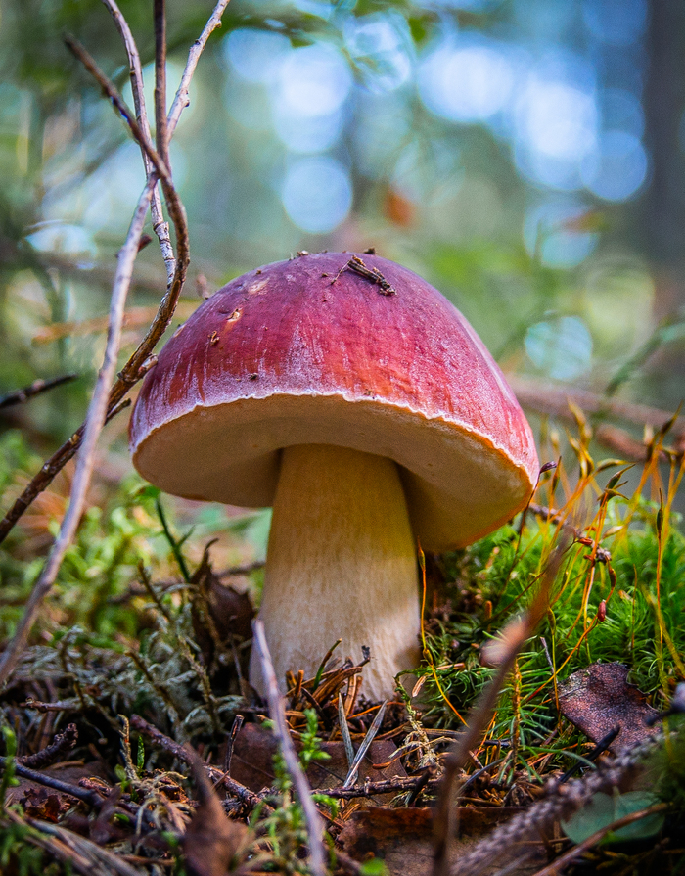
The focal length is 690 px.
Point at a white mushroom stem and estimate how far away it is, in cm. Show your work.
Pixel: (340, 568)
Endpoints: (332, 446), (365, 695)
Size in the image = √((365 - 332)² + (695 - 446)²) = 251 px
Physical size ≈ 7.1 cm
Depth = focal length × physical size / size in the image = 690 × 7.1 / 251 = 19.5 cm
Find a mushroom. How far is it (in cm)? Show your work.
Pixel: (338, 444)
Endpoints: (267, 268), (416, 664)
Size in the image = √((416 - 267)² + (664 - 268)²) = 423 px
Physical size ≈ 10.9 cm
Depth = focal length × physical size / size in the image = 690 × 10.9 / 423 = 17.8 cm
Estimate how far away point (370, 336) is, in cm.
16.0
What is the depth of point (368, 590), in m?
0.193
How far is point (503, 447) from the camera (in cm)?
16.5
